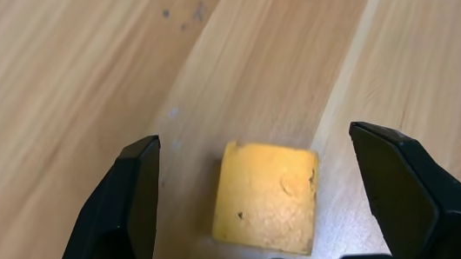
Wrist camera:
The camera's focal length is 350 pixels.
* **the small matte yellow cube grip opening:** 0.040 metres
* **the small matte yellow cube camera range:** 0.141 metres
